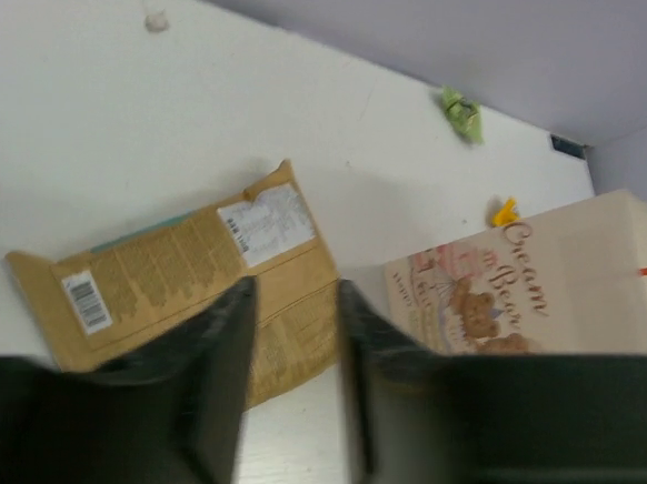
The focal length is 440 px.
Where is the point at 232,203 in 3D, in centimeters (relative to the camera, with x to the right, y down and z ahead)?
(-8.0, -3.4, 38.4)

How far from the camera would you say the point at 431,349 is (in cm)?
8.6

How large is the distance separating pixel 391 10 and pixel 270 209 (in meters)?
0.331

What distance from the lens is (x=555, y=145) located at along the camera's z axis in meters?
0.834

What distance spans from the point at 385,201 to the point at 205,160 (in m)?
0.236

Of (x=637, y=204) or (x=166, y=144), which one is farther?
(x=166, y=144)

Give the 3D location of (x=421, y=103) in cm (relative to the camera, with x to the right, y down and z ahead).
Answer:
(14.8, -20.8, 65.8)

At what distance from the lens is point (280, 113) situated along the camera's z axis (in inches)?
20.33

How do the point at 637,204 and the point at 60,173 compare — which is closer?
the point at 637,204

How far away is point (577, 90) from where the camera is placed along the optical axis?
2.374 ft

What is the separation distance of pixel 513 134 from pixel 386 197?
0.345 m

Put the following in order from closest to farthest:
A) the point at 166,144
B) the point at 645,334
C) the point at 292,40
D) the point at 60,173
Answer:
the point at 645,334 → the point at 60,173 → the point at 166,144 → the point at 292,40

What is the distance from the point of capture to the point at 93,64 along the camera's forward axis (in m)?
0.413

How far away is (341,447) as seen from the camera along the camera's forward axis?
1.468 feet

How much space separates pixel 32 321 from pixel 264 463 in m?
0.236

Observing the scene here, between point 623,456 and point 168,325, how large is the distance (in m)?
0.088

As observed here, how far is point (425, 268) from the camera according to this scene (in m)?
0.489

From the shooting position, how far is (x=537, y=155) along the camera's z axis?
0.791 m

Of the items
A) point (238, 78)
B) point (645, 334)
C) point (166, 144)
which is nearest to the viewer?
point (645, 334)

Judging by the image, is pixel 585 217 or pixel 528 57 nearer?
pixel 585 217

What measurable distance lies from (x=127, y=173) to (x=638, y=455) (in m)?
0.435

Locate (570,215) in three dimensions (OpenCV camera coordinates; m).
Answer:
(0.199, -0.021, 0.355)

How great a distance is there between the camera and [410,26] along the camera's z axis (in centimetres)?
57.1
